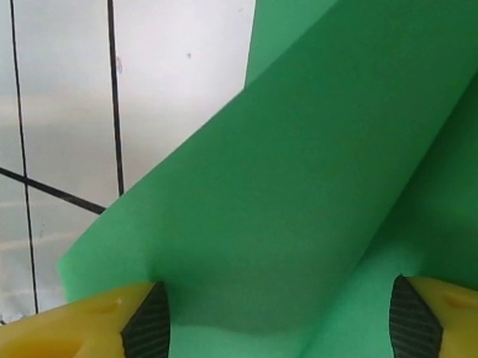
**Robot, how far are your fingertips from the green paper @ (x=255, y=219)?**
roughly 1.8 centimetres

